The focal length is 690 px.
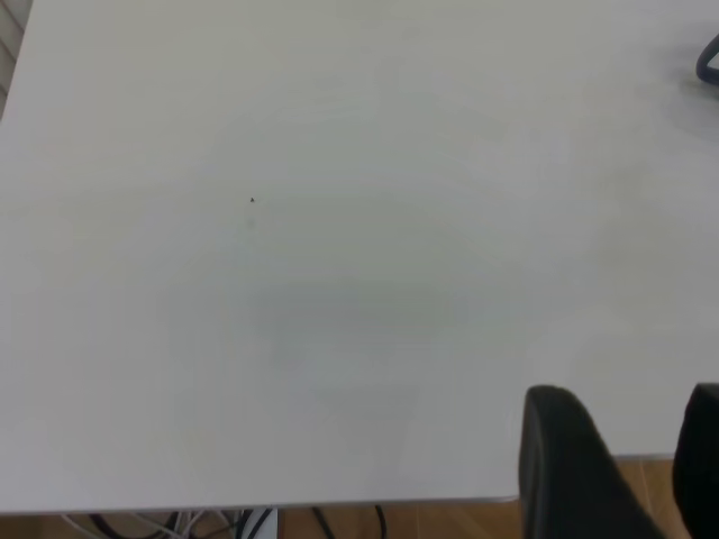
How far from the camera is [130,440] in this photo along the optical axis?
474mm

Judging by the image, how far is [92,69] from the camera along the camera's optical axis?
0.621m

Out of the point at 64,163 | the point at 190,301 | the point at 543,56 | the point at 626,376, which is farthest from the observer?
the point at 543,56

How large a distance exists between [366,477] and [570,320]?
186 mm

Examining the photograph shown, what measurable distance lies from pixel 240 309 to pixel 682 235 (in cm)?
34.2

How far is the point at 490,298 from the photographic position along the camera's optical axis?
0.515 metres

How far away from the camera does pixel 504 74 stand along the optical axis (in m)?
0.610

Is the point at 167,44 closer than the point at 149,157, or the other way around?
the point at 149,157

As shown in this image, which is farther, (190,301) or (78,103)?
(78,103)

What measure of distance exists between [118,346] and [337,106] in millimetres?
270

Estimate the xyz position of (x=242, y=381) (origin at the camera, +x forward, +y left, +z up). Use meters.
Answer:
(0.490, 0.089, -0.074)

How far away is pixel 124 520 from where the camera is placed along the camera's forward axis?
1456mm

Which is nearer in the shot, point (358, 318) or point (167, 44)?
point (358, 318)

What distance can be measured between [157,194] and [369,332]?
21.0 cm

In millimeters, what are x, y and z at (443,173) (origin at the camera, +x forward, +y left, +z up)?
(565, -62, 86)

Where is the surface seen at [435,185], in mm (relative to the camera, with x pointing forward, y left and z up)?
(560, -56, 75)

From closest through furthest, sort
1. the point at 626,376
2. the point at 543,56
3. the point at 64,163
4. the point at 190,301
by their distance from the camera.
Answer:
the point at 626,376 < the point at 190,301 < the point at 64,163 < the point at 543,56

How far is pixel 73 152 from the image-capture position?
0.582 metres

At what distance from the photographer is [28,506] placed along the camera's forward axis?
0.456 m

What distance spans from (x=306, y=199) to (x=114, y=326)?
6.92 inches

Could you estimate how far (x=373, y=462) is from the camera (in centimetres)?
46.3

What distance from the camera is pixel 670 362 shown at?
490 millimetres

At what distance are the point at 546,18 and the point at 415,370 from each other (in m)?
0.362
